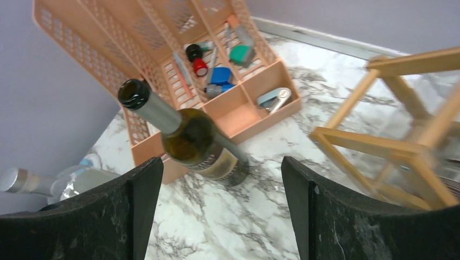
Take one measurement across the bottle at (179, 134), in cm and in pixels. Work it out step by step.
Actual span ≈ 6.4 cm
Edges: (164, 149), (203, 112)
Apparent span = sqrt((203 - 164)^2 + (149 - 112)^2) = 54 px
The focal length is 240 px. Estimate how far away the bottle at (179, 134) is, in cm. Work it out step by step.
Depth = focal length * actual span / apparent span = 240 * 6.4 / 54 = 28.4 cm
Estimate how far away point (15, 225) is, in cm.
4.8
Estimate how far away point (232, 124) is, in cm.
47.0
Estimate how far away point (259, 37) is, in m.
0.47
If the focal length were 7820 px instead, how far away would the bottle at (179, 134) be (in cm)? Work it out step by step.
Depth = focal length * actual span / apparent span = 7820 * 6.4 / 54 = 926.8 cm
